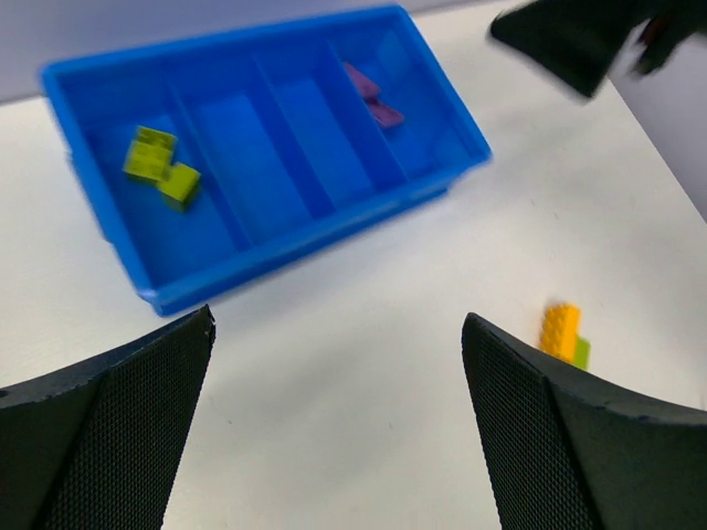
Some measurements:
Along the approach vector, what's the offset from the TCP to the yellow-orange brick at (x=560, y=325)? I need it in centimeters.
17.2cm
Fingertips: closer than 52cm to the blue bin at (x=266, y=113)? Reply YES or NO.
YES
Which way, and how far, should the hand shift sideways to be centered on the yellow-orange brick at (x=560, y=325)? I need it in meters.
right by 0.231m
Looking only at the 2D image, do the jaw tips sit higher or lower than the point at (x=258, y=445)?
higher
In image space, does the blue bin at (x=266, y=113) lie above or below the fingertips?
above
